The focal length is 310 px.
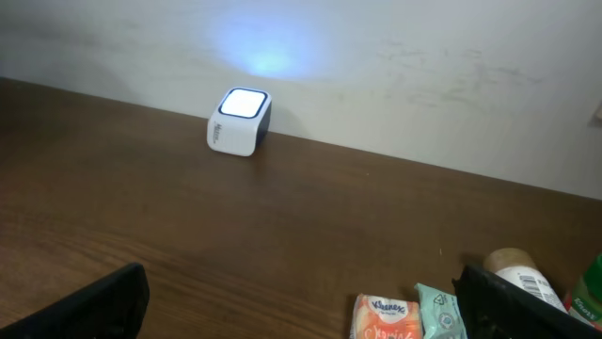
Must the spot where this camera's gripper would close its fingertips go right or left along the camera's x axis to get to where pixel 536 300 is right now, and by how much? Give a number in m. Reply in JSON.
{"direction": "right", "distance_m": 0.055}

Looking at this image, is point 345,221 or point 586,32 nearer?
point 345,221

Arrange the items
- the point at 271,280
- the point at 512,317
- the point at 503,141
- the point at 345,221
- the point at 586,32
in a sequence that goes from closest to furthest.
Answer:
the point at 512,317 → the point at 271,280 → the point at 345,221 → the point at 586,32 → the point at 503,141

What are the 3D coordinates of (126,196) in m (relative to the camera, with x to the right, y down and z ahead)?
(-0.229, 0.037, 0.405)

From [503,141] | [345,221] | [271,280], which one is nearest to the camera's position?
[271,280]

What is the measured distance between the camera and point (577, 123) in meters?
0.503

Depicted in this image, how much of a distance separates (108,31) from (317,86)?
0.477 metres

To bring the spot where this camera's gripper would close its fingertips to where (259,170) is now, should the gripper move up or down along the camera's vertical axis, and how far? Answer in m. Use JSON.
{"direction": "up", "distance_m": 0.031}

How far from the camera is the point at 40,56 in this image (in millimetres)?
735

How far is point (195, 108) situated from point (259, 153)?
0.232m

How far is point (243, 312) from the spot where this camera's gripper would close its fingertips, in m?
0.209

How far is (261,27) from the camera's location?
573 millimetres

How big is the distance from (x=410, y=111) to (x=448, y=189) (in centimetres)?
15.7

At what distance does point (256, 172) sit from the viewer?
1.629 feet

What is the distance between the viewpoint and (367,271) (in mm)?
333

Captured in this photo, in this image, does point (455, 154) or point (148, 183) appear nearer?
point (148, 183)

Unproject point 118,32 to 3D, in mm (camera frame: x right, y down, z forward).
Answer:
(-388, -294, 654)

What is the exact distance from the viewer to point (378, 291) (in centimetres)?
31.2

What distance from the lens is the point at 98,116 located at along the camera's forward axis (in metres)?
0.634

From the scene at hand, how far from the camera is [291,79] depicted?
1.967ft

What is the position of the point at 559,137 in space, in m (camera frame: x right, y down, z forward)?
(0.447, -0.054, 0.518)

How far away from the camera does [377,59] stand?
21.38 inches

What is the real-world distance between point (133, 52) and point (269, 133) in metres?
0.352

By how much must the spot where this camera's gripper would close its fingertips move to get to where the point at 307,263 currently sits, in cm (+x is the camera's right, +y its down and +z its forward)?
(1.0, 6.9, 24.1)

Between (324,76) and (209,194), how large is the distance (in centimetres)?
31.3

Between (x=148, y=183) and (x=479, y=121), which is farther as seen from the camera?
(x=479, y=121)

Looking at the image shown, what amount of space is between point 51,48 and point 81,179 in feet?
1.654
